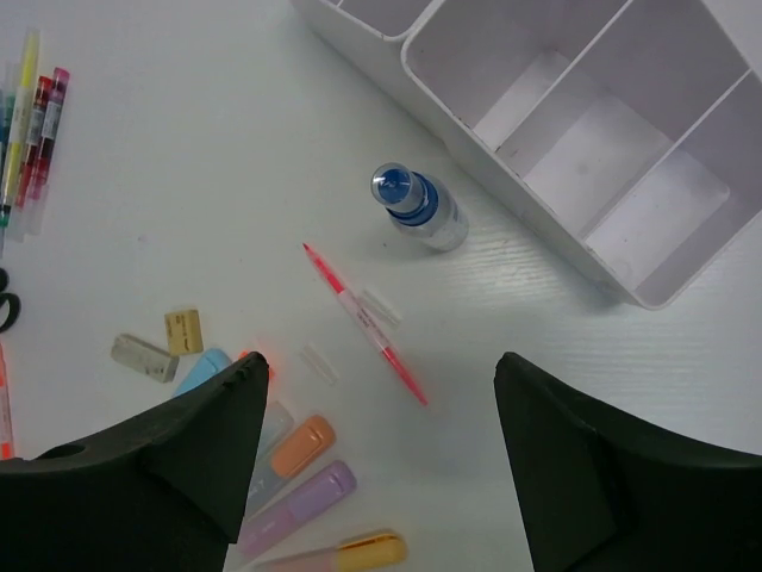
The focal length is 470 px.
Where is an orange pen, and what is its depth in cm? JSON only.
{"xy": [313, 437], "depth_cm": 31.1}
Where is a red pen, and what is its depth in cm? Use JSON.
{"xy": [348, 300], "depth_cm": 31.5}
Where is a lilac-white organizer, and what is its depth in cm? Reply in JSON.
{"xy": [607, 116], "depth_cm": 27.2}
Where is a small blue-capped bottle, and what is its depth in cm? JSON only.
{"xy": [419, 203], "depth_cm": 19.0}
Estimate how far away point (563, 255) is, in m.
0.270
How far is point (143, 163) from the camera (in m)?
0.365
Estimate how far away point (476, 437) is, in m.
0.294
